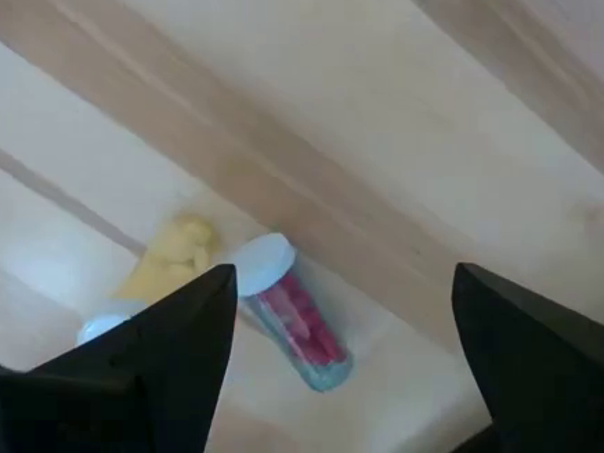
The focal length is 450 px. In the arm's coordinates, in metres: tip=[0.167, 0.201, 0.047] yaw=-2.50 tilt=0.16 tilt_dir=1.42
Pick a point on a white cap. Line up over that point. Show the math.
White cap: pixel (264, 258)
Going straight down, the gripper lands at: (355, 184)
Offset right in the picture: about -0.030 m
Offset up in the picture: about -0.020 m
Picture right, in the arm's axes = (cos(yaw), sin(yaw)) = (cos(-2.50), sin(-2.50)) = (-0.801, -0.598)
Picture up, in the arm's axes = (-sin(yaw), cos(yaw)) = (0.598, -0.801)
Move = offset right * picture right + offset up * picture up = -0.030 * (-0.801, -0.598) + (-0.020) * (0.598, -0.801) = (0.012, 0.034) m
New position = tip + move = (0.167, 0.201) + (0.012, 0.034) = (0.179, 0.235) m
Distance to move = sqrt(0.012^2 + 0.034^2) = 0.036 m
Lined up before the move (within 0.02 m)? 0.036 >= 0.02, so no
